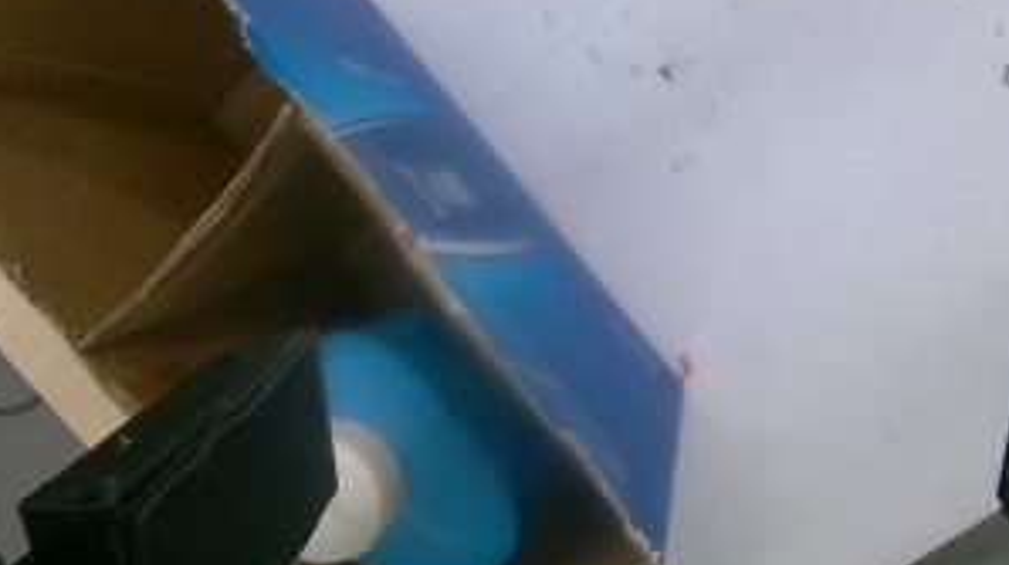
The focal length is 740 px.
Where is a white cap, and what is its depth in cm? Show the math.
Pixel: (363, 509)
Opposite edges: (344, 560), (373, 434)
Span in pixels = sqrt((373 - 344)^2 + (560 - 434)^2) = 129 px
Real span ≈ 3.0 cm
Distance from the camera = focal length * real span / span in pixels = 740 * 3.0 / 129 = 17.2 cm
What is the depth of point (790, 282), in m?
0.336
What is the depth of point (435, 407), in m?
0.194
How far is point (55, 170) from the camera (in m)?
0.240
